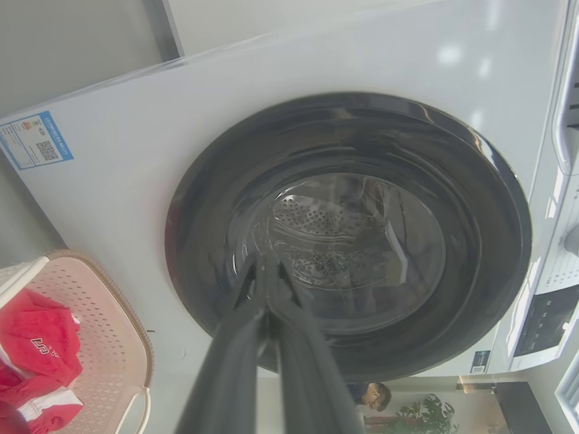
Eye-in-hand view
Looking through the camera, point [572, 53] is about 33 cm away.
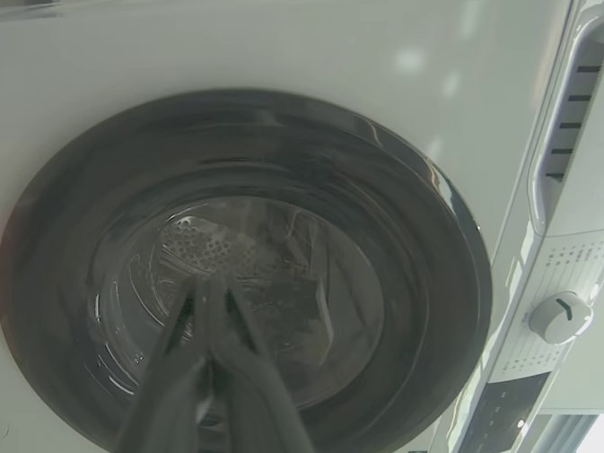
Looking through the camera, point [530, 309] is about 51 cm away.
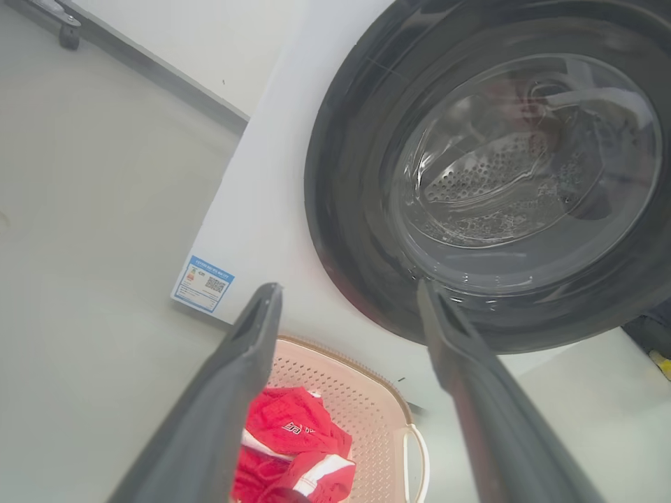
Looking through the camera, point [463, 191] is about 43 cm away.
